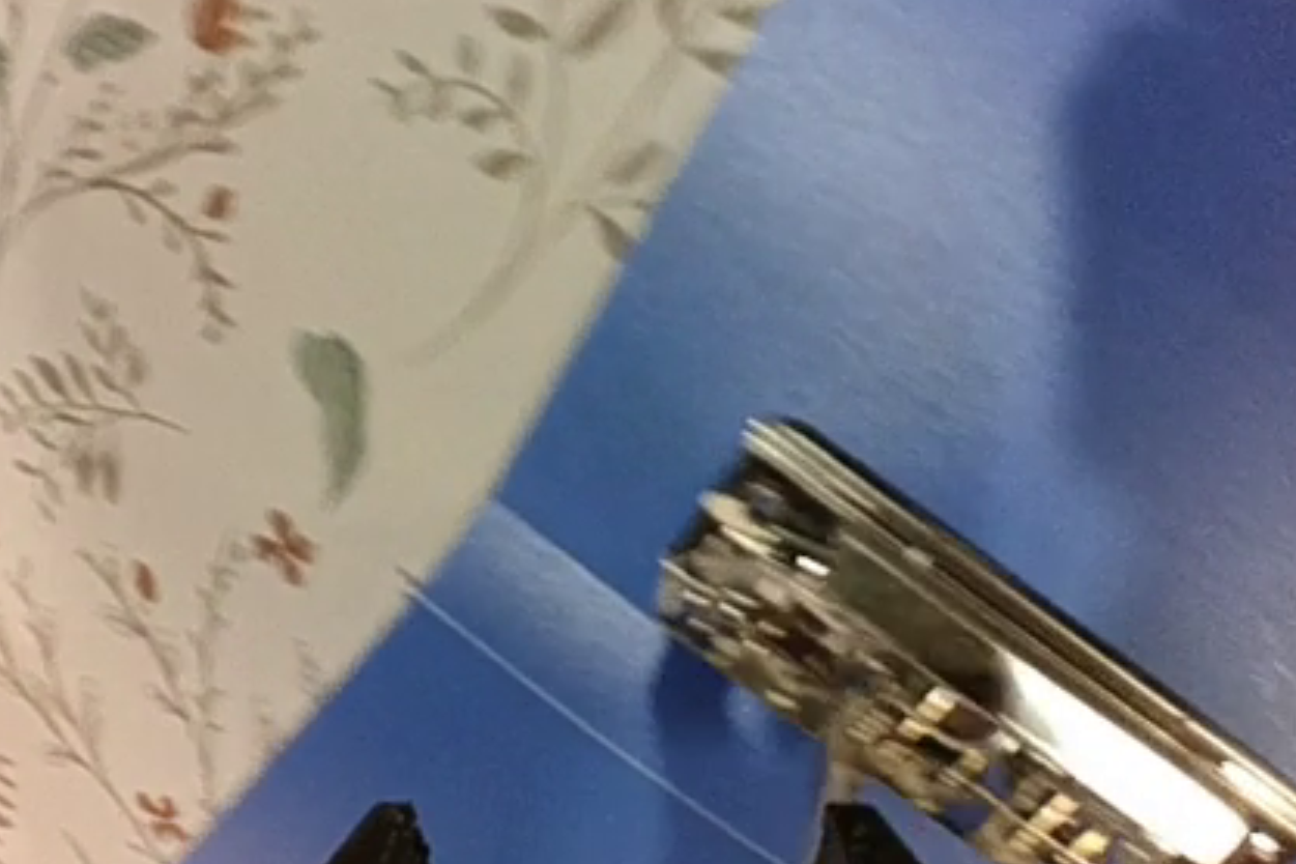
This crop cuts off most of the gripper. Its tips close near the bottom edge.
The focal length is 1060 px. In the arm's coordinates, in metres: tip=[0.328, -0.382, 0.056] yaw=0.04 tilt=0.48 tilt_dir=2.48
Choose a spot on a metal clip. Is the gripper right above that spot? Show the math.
Metal clip: pixel (943, 682)
Spot straight below the gripper: (750, 665)
Gap right in the picture ≈ 0.026 m
Gap up in the picture ≈ 0.001 m
Picture right, in the arm's axes = (cos(yaw), sin(yaw)) = (cos(0.04), sin(0.04)) = (0.999, 0.040)
Picture up, in the arm's axes = (-sin(yaw), cos(yaw)) = (-0.040, 0.999)
Move = gap right * picture right + gap up * picture up = 0.026 * (0.999, 0.040) + 0.001 * (-0.040, 0.999) = (0.026, 0.002) m
New position = tip + move = (0.328, -0.382) + (0.026, 0.002) = (0.354, -0.380) m
Distance to move = sqrt(0.026^2 + 0.002^2) = 0.026 m
Lined up (within 0.02 m)? 0.026 >= 0.02, so no
